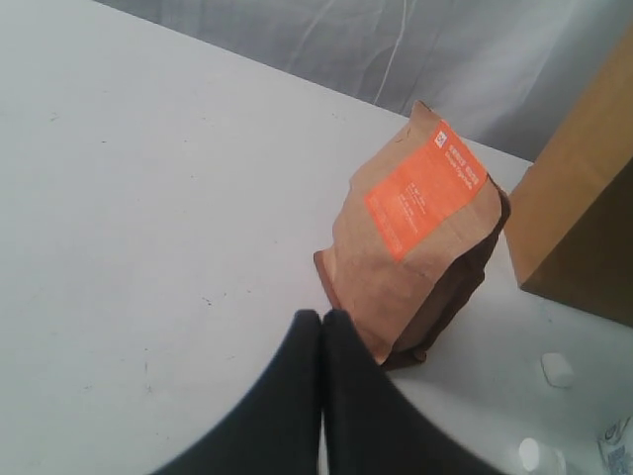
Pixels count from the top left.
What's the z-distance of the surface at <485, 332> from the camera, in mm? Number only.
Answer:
460
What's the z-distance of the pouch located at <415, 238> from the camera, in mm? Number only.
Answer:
331
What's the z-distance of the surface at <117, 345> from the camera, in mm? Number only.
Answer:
328
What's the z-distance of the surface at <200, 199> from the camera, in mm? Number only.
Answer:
463
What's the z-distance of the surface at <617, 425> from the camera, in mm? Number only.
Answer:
390
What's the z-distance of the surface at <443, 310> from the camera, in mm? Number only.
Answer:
356
